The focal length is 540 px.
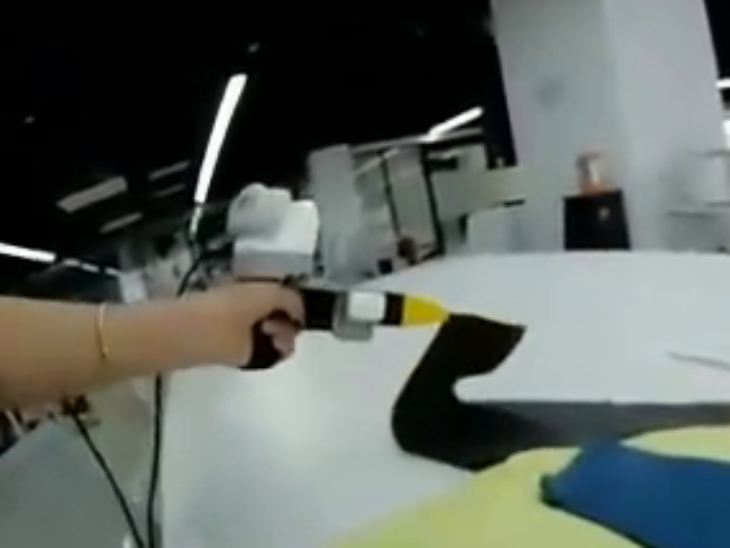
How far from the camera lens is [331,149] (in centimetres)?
610.2

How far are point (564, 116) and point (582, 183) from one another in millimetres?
507

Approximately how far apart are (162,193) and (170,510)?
239.16 inches

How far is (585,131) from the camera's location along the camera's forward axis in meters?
2.993

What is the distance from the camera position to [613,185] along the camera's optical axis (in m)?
2.856

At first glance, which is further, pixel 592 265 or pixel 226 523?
pixel 592 265

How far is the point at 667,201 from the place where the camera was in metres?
2.773

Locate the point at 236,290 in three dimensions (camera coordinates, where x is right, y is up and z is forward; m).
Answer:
(-0.097, -0.008, 0.404)

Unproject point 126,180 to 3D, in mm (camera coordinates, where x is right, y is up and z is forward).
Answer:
(-2796, 1187, 5802)

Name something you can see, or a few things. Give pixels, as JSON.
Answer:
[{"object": "dark sleeve", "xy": [452, 393]}]

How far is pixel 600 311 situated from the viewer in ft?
2.663

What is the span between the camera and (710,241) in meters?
2.717

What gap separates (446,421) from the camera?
53.8 cm

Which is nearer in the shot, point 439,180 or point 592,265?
point 592,265

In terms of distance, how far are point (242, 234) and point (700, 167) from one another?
2.716m

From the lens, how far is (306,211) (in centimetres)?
43.4

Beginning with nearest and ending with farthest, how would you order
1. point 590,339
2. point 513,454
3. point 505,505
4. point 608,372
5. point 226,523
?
point 505,505 < point 513,454 < point 226,523 < point 608,372 < point 590,339

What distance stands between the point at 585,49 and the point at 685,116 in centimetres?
74.8
